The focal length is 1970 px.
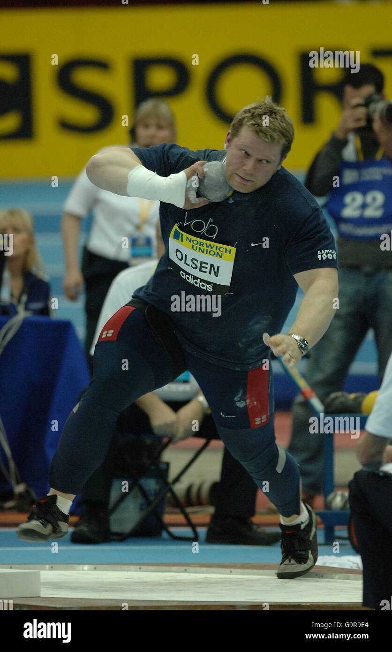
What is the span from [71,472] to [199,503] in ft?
16.9

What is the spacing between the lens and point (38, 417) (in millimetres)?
12602

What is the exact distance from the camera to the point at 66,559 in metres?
9.99

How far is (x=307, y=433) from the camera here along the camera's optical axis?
39.5 ft

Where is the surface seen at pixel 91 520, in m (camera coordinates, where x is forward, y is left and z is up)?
(10.83, 0.57, -1.07)

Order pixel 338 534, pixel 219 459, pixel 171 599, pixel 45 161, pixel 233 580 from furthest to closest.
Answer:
pixel 45 161 > pixel 219 459 > pixel 338 534 > pixel 233 580 > pixel 171 599

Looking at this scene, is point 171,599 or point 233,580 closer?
point 171,599

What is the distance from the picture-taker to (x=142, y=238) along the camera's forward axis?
42.1ft

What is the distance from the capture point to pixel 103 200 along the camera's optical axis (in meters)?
13.3

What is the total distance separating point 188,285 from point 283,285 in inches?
14.7

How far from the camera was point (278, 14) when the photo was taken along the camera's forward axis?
20.3 metres

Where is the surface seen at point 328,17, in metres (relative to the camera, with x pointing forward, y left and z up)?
(20.23, -1.36, 3.17)

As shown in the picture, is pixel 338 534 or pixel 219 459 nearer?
pixel 338 534

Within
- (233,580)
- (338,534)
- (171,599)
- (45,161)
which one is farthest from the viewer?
(45,161)

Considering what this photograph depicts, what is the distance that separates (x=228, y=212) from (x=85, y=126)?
1307cm

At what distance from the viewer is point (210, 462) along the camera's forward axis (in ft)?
55.0

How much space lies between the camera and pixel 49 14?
20.3 meters

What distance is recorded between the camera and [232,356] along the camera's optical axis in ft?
25.6

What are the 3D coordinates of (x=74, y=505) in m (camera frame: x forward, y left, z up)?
(12.12, 0.75, -1.10)

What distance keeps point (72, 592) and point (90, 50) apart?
1318 centimetres

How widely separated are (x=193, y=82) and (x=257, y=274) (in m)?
12.9

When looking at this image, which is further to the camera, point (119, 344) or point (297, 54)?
point (297, 54)

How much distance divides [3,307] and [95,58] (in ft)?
25.6
